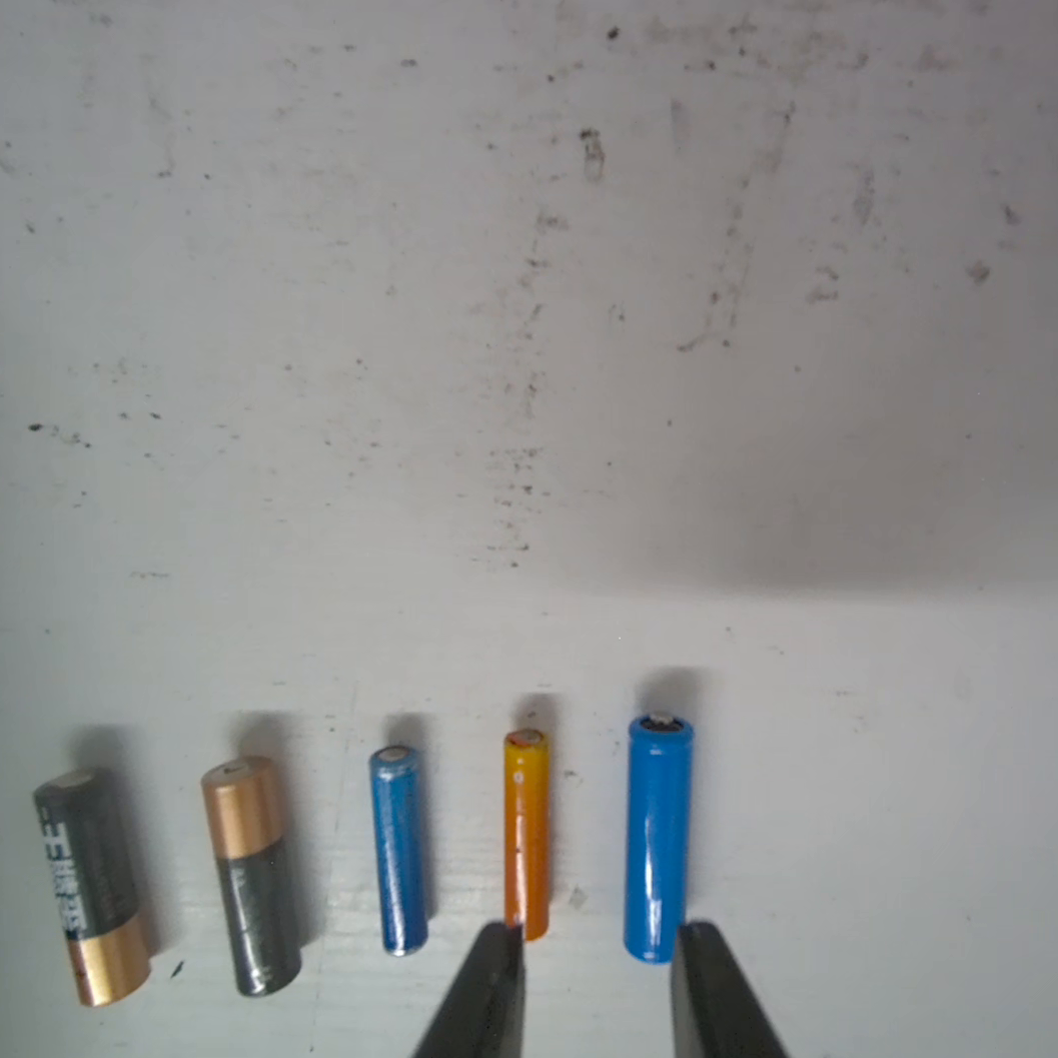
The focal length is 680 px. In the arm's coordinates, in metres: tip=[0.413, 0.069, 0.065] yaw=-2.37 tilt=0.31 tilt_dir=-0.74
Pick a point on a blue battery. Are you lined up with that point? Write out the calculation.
Blue battery: at (657, 737)
Going straight down, the gripper lands at: (591, 776)
Offset right in the picture ≈ 0.014 m
Offset up in the picture ≈ 0.013 m
Picture right, in the arm's axes = (cos(yaw), sin(yaw)) = (cos(-2.37), sin(-2.37)) = (-0.717, -0.697)
Picture up, in the arm's axes = (-sin(yaw), cos(yaw)) = (0.697, -0.717)
Move = offset right × picture right + offset up × picture up = 0.014 × (-0.717, -0.697) + 0.013 × (0.697, -0.717) = (-0.001, -0.019) m
Target = tip + move = (0.413, 0.069) + (-0.001, -0.019) = (0.412, 0.050) m
Distance to move = √((-0.001)² + (-0.019)²) = 0.019 m
Lined up (within 0.02 m)? 0.019 < 0.02, so yes
